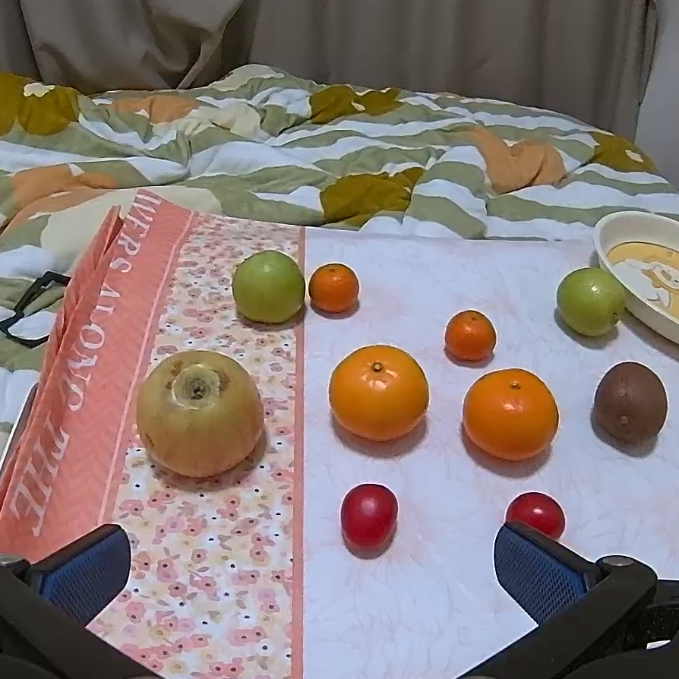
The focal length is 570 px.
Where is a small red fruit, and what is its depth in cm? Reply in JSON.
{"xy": [369, 506], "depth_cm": 28.8}
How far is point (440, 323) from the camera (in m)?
0.417
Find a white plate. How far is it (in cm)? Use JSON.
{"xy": [617, 228], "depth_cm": 48.1}
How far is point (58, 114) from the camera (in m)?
0.933
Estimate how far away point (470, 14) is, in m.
1.214
